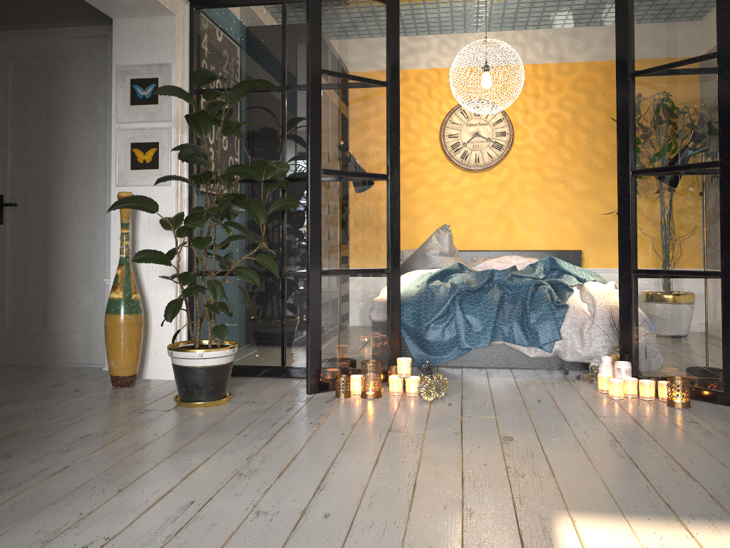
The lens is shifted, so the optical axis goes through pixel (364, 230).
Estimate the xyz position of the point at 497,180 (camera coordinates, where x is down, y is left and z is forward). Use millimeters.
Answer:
(-507, -1331, 6314)

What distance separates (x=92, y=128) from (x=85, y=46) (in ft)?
1.85

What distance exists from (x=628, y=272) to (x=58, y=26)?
13.1 ft

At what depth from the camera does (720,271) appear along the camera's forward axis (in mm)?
3153

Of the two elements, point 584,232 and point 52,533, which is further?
point 584,232

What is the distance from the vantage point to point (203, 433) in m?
2.72

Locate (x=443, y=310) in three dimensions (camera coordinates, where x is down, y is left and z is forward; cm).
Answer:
(52, -51, 408)

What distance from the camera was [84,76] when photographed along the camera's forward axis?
14.3 ft

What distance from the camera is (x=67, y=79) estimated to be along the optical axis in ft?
14.4

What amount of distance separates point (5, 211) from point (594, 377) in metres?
4.05

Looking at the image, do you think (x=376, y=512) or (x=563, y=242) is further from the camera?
(x=563, y=242)

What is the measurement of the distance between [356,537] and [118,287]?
2.38 m

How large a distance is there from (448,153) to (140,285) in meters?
3.52

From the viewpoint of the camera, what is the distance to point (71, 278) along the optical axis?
4.34m

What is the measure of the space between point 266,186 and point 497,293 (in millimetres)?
1718

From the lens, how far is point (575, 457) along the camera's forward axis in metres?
2.39

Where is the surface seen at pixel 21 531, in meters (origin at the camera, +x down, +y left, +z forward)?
(0.84, 0.96, 1.77)

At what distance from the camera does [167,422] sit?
2.89 meters

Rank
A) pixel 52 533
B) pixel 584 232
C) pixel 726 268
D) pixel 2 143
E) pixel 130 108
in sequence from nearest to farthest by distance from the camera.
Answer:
pixel 52 533, pixel 726 268, pixel 130 108, pixel 2 143, pixel 584 232

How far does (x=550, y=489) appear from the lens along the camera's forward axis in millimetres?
2067

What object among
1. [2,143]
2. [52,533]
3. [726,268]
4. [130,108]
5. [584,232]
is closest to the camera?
[52,533]

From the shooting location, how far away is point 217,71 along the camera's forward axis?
13.1 feet

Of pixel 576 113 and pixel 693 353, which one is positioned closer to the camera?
pixel 693 353
